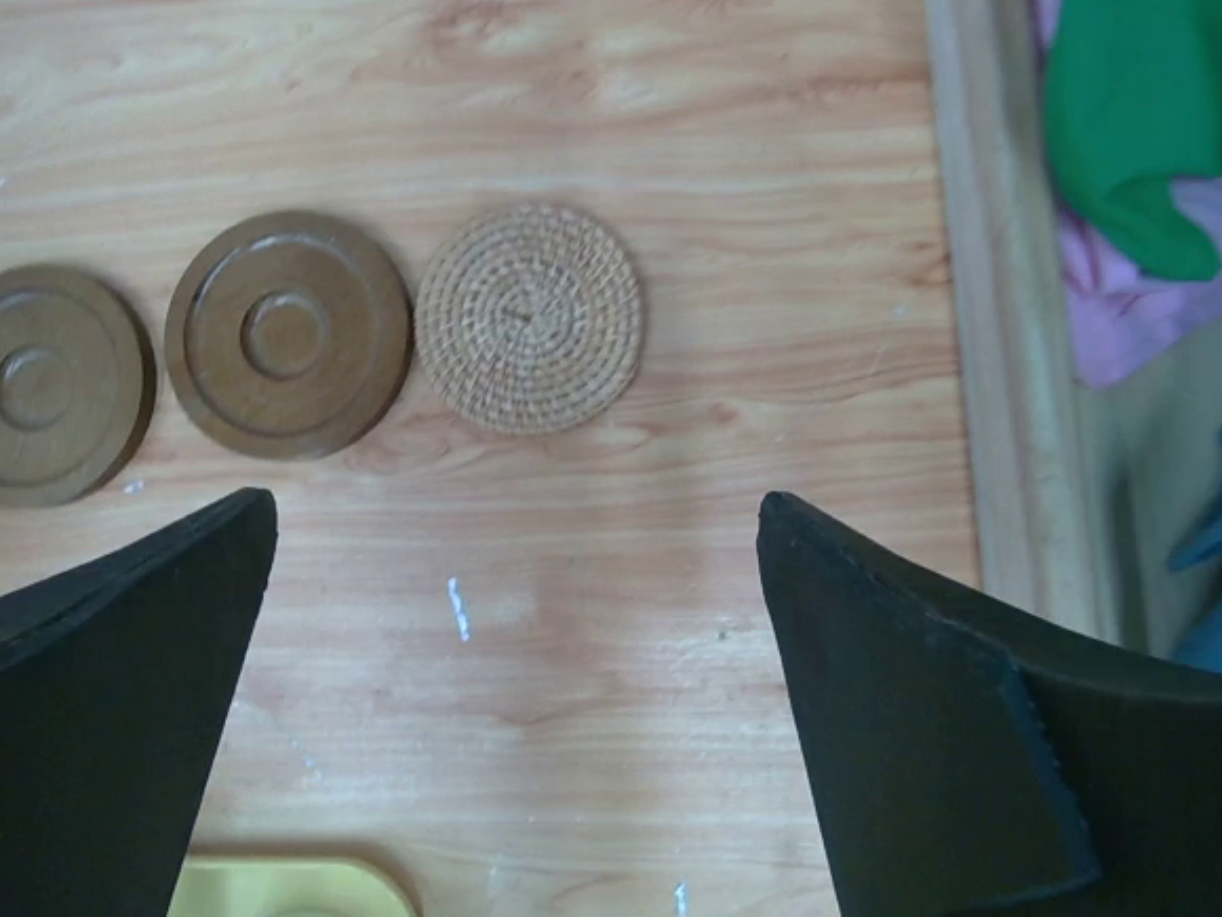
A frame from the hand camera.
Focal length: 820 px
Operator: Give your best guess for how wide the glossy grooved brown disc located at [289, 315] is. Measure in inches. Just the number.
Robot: 4.3
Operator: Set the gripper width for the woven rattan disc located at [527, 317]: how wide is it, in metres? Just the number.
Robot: 0.097
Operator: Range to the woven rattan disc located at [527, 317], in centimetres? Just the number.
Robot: 34.9
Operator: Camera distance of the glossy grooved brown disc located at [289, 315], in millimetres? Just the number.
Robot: 357
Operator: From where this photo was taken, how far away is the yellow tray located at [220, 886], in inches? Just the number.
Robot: 13.2
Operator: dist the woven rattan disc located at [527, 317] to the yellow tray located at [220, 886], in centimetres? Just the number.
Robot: 26.8
